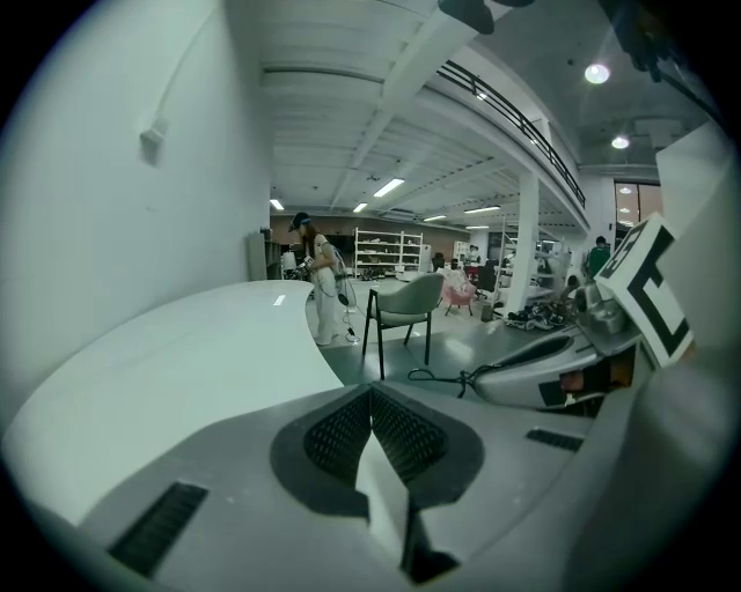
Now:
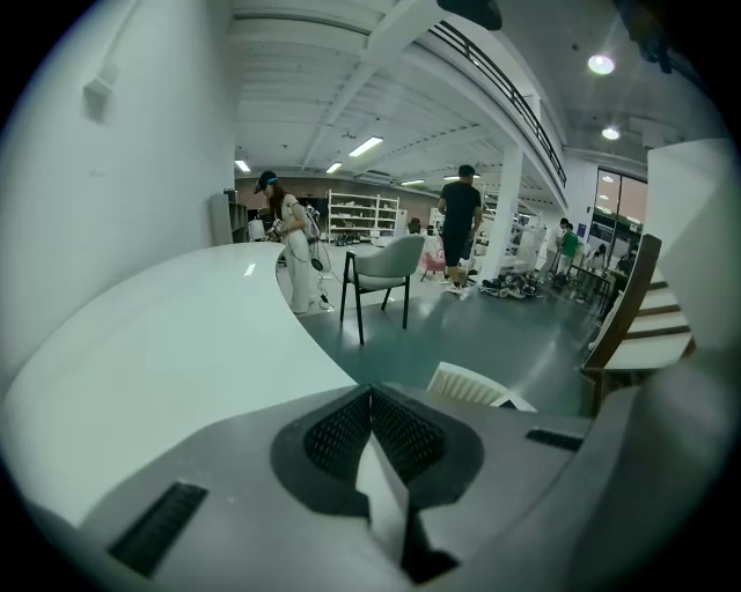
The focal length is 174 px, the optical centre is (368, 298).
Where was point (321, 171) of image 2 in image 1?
[348, 211]
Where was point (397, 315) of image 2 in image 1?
[419, 350]
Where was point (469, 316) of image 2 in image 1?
[494, 350]
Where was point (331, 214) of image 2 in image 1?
[358, 250]
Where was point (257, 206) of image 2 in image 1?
[290, 242]
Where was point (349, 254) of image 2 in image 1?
[371, 292]
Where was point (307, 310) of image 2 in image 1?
[330, 342]
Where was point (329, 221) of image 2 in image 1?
[356, 257]
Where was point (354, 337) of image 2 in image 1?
[375, 371]
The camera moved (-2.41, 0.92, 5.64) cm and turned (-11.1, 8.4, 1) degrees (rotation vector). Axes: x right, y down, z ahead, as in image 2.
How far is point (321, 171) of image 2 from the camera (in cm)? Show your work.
In image 1: (348, 211)
Lens distortion: too large to triangulate
Depth by eye ≈ 497.7 cm
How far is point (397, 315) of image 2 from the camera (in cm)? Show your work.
In image 1: (419, 350)
Lens distortion: small
With the camera's turn undone = (419, 350) rotated by (11.1, -8.4, -1) degrees = (391, 313)
Shift in x = 391 − 397 = -6 px, too small to triangulate
Depth by eye ≈ 170.1 cm
